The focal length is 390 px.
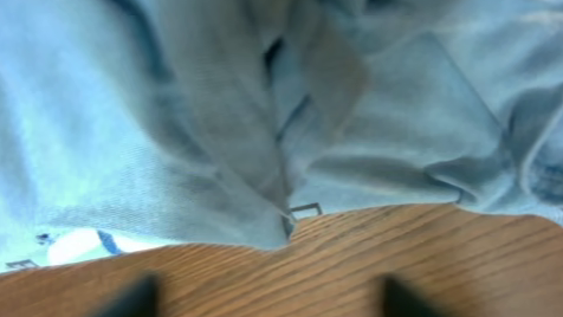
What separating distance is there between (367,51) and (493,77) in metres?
0.046

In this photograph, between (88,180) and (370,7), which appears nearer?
(370,7)

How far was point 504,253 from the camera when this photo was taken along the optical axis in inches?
7.46

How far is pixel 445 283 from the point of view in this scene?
20.4cm

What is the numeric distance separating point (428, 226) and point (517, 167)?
48 mm

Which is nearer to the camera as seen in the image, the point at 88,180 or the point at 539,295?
the point at 88,180

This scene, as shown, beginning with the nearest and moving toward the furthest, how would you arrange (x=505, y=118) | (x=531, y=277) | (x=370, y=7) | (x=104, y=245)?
(x=370, y=7)
(x=505, y=118)
(x=104, y=245)
(x=531, y=277)

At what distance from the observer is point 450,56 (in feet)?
0.434

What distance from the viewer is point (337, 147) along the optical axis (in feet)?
0.506

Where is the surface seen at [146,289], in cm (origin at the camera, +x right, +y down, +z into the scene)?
(-3.1, 2.9, 8.6)

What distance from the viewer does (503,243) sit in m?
0.185

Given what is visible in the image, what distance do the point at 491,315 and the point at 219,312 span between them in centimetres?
15.4

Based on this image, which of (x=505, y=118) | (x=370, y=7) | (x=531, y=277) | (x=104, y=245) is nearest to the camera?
(x=370, y=7)

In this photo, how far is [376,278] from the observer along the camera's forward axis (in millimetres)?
203

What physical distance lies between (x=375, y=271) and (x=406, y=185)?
0.202 feet

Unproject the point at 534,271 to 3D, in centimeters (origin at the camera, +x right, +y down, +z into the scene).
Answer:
(12.6, 5.6, 19.6)

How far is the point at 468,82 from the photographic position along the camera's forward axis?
0.451 feet

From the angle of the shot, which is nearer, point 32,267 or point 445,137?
point 445,137

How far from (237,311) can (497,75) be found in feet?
0.587

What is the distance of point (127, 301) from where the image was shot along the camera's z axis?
0.246ft

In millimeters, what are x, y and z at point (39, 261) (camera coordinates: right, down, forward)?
(-118, 50, 183)

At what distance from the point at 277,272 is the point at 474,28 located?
14.3 centimetres

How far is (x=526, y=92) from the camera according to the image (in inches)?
5.44
